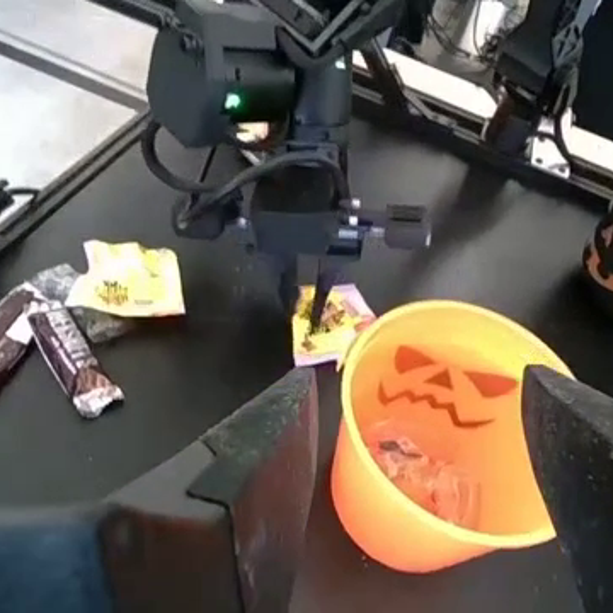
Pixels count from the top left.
Is the packet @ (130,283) narrow enough relative to a 3.4 cm gripper opening? Write 1 for yes and 0 for no.
0
Which side of the image would the orange cup move toward on its way to the packet, the left or the right?
left
